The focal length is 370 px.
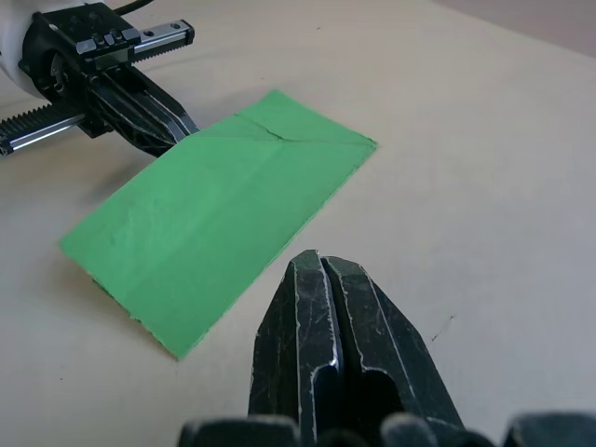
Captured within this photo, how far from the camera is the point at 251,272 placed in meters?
0.165

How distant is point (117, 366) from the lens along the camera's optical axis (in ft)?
0.468

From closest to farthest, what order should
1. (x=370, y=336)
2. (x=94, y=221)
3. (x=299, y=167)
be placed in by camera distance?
(x=370, y=336) < (x=94, y=221) < (x=299, y=167)

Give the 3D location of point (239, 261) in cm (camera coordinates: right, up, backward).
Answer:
(-2.7, -1.8, -16.9)

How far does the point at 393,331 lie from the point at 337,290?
0.046 feet

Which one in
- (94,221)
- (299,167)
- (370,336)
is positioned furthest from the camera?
(299,167)

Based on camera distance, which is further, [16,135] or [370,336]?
[16,135]

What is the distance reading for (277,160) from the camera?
20.6cm

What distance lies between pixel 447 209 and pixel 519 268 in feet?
0.136

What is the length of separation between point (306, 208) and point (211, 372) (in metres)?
0.088

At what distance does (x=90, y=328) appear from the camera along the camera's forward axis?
0.506 ft

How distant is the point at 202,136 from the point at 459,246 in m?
0.141

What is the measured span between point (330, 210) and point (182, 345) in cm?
9.1

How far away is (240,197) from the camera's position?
0.190 m

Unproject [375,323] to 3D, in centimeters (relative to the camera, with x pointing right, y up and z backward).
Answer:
(1.4, -1.9, -6.7)

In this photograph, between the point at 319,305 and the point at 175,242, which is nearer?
the point at 319,305

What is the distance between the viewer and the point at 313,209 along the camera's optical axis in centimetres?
18.5

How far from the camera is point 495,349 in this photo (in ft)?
0.435

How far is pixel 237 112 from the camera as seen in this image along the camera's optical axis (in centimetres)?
23.6

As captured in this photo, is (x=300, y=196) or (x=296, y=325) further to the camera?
(x=300, y=196)

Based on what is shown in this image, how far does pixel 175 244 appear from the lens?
17.3cm

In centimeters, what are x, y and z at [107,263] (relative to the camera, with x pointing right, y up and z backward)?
(-7.9, -1.7, -15.0)

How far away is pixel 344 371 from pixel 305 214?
12.5 cm
